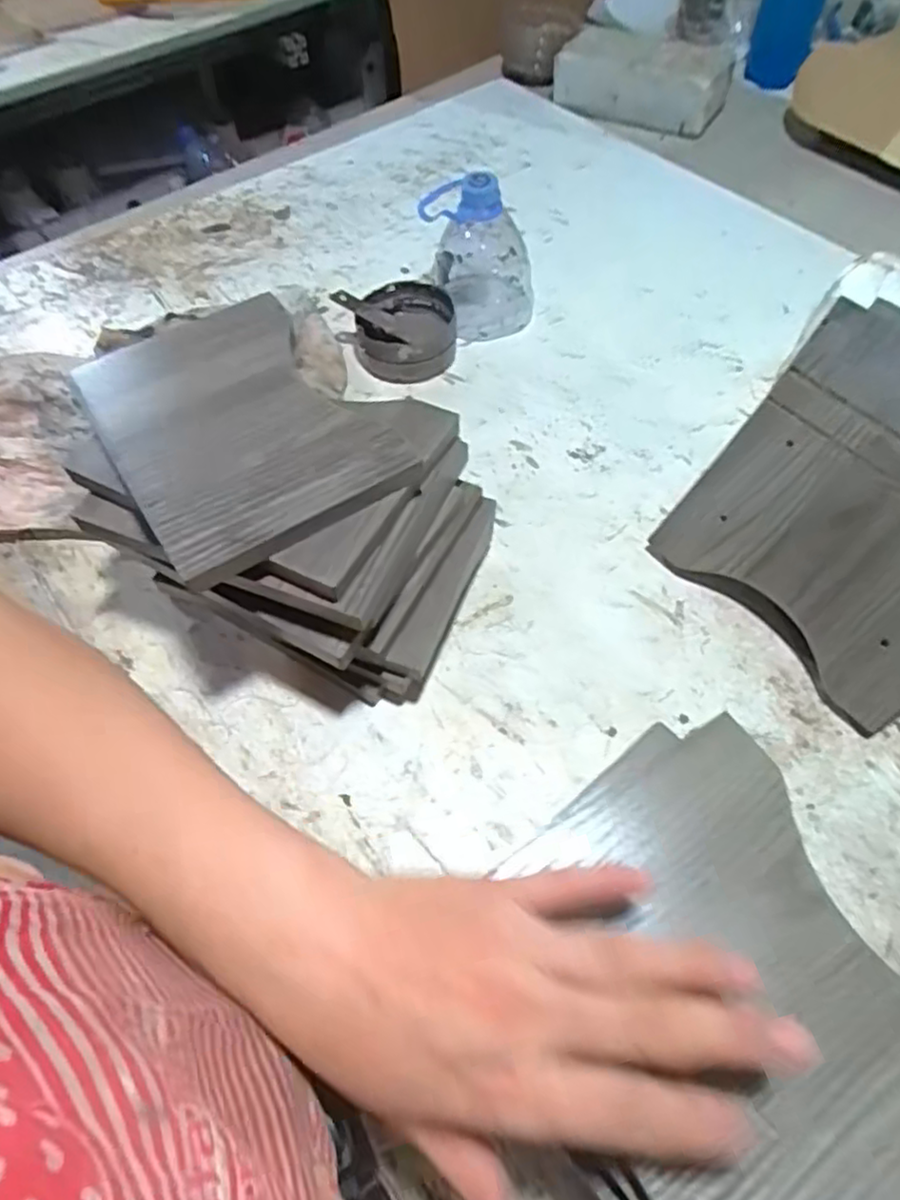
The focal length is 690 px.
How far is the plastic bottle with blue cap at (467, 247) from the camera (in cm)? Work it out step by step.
Edges: (446, 184), (511, 336)
Physical size ≈ 14.9 cm
Size in pixels = √((511 - 446)² + (336 - 184)²) = 165 px
Depth = focal length × physical size / size in pixels = 690 × 14.9 / 165 = 62.3 cm
